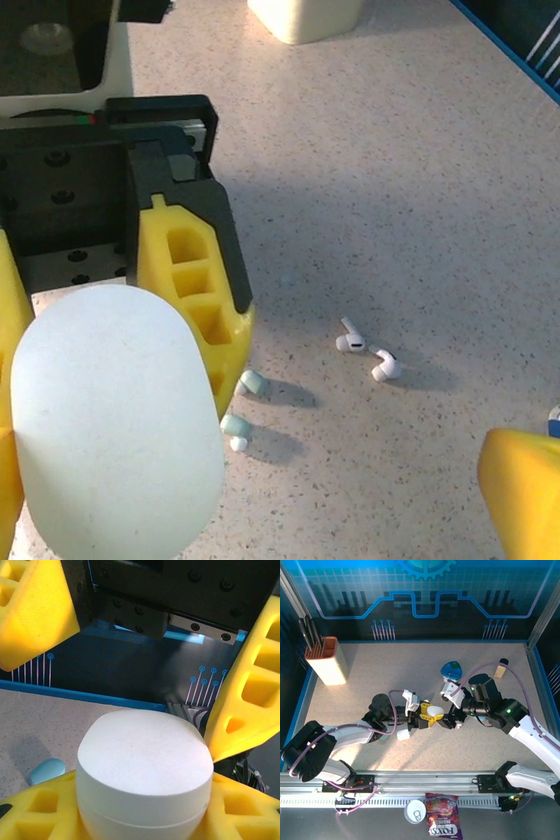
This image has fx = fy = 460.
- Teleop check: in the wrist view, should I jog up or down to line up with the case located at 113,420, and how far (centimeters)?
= up by 0.7
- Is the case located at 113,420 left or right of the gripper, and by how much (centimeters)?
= left by 2.9
